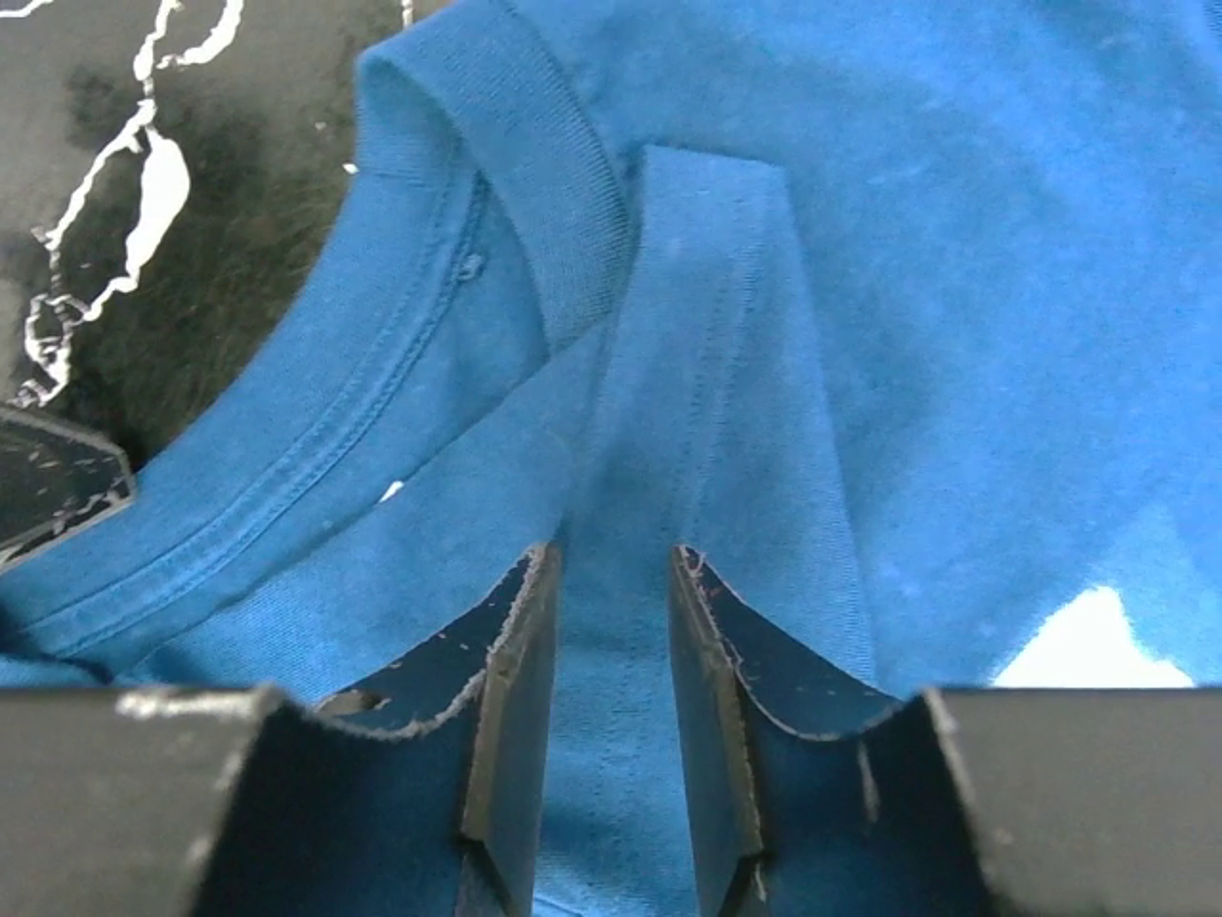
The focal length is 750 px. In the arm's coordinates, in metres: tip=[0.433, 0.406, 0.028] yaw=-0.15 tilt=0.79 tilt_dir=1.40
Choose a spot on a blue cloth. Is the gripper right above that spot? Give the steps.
Blue cloth: pixel (829, 295)
Where the gripper would land: (609, 560)
Offset right in the image ≈ 0.046 m
Offset up in the image ≈ 0.053 m
Image right, in the arm's axes = (cos(yaw), sin(yaw)) = (cos(-0.15), sin(-0.15)) = (0.989, -0.149)
Image up, in the arm's axes = (-sin(yaw), cos(yaw)) = (0.149, 0.989)
Move = offset right × image right + offset up × image up = 0.046 × (0.989, -0.149) + 0.053 × (0.149, 0.989) = (0.053, 0.046) m
Goal = tip + move = (0.433, 0.406) + (0.053, 0.046) = (0.486, 0.452) m
Length of the move = √(0.053² + 0.046²) = 0.070 m
Lined up (within 0.02 m)? 0.070 ≥ 0.02, so no
